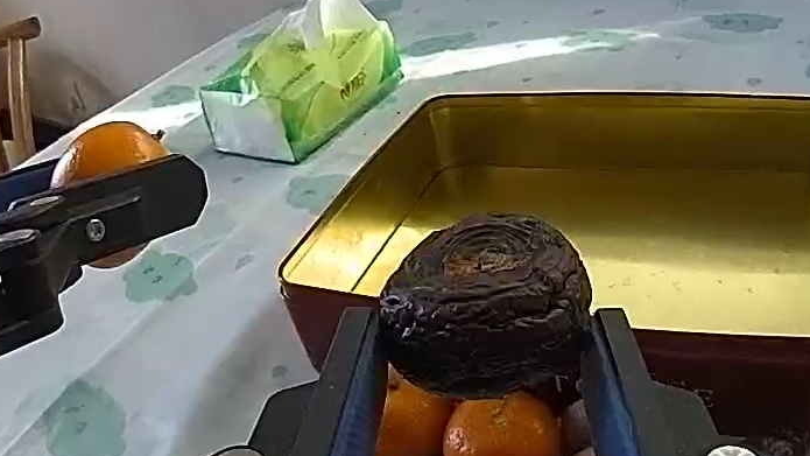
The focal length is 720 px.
A laser rangefinder at the camera fires one pulse that strikes both the orange located at (x=502, y=450) and the dark wrinkled fruit located at (x=484, y=308). Does the reflection off the orange located at (x=502, y=450) come back later?
Answer:
yes
If this scene were split into depth-ordered layers for compositing, would the layer for the dark wrinkled fruit located at (x=484, y=308) sit above the layer for the orange located at (x=502, y=450)?
Answer:
yes
